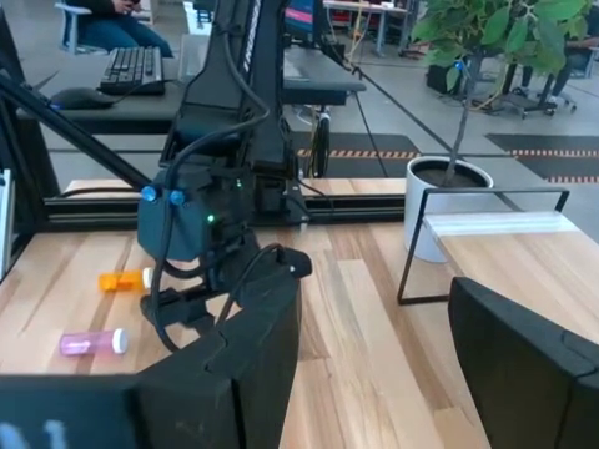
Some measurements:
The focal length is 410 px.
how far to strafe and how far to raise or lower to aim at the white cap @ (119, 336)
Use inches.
left: 10.3 inches, down: 8.7 inches
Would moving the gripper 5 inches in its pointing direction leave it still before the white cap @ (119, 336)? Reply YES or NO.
YES
